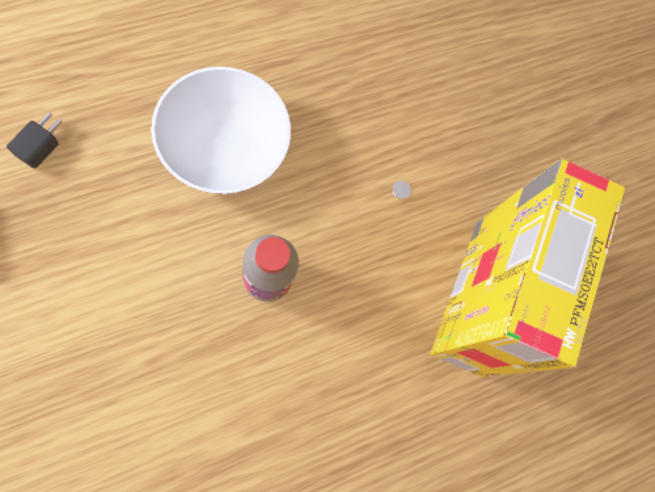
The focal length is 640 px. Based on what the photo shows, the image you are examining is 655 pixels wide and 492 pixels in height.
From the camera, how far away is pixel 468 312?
59.9cm

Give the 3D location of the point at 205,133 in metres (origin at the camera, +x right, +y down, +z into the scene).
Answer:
(-0.132, -0.123, 0.695)

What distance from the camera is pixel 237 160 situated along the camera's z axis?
69.3cm

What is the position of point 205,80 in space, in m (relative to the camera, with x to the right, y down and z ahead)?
(-0.129, -0.175, 0.674)

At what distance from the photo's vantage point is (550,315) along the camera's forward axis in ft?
1.600

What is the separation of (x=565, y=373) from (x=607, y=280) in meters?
0.120

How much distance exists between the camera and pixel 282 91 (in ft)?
2.371

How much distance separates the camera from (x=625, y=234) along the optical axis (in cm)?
73.6

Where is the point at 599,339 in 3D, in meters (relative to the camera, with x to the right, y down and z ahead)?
(0.301, 0.102, 0.702)

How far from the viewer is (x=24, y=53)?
2.278 ft

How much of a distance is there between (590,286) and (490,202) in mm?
242

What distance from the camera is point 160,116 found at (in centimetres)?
65.4

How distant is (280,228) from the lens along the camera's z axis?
0.686m

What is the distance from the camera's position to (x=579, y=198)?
20.23 inches
